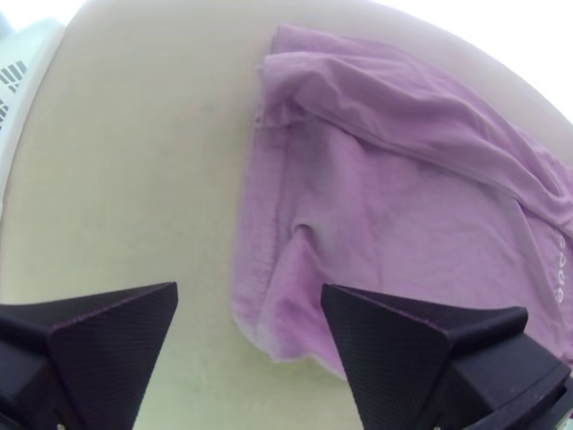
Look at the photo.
> I need to know if point (103,286) is closer than 320 millimetres to the camera.
yes
> Between point (372,383) and point (38,127), what's closest to the camera?
point (372,383)
> Estimate how far point (95,25) lies from point (22,189) in the physical scene. Give it in mm.
183 millimetres
> What's the length of the vector from point (148,80) to point (372,383)? Give it in mm.
226 millimetres
